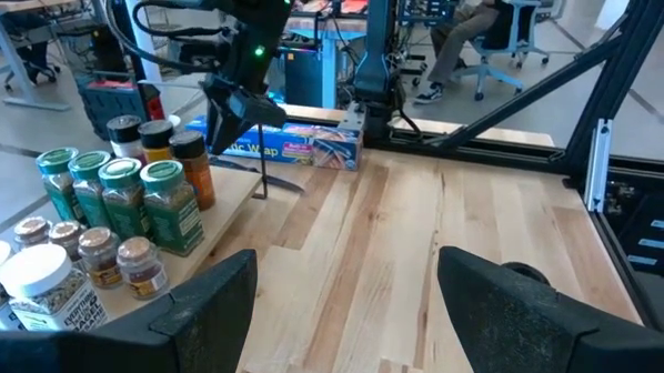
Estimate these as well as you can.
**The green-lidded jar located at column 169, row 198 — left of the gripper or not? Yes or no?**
Yes.

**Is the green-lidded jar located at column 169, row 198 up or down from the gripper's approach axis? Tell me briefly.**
You'd move down.

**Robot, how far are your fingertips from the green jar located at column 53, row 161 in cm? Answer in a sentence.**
The distance separating the green jar located at column 53, row 161 from the fingertips is 43 cm.

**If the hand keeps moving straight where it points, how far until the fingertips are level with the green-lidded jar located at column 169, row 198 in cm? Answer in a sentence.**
Moving straight along its axis, the tool tip reaches the level of the green-lidded jar located at column 169, row 198 after 27 cm.

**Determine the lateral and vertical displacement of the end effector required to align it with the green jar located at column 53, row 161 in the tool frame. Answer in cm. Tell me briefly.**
You'd move 30 cm left and 4 cm down.

